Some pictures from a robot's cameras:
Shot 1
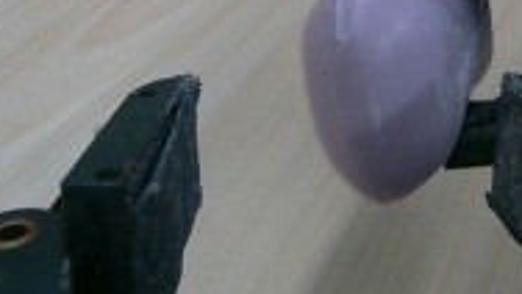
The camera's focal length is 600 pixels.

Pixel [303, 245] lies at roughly 247 mm from the camera.
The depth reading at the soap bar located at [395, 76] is 122 mm.
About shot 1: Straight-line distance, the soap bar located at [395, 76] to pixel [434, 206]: 162 mm.
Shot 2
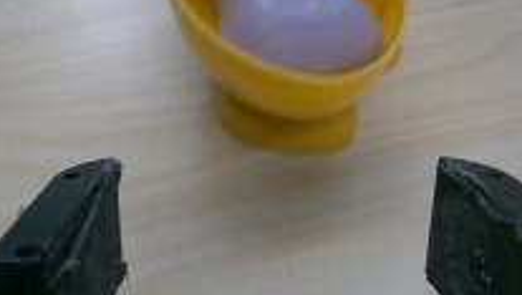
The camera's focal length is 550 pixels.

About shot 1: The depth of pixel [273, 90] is 287 mm.
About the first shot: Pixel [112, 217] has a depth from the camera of 72 mm.
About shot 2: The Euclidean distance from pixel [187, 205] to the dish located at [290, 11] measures 69 mm.
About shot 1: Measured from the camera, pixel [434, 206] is 271 mm away.
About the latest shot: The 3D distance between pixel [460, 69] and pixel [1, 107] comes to 185 mm.
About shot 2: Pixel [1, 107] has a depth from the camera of 203 mm.
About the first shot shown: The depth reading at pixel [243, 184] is 256 mm.
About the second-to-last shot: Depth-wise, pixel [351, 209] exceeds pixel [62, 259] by 194 mm.
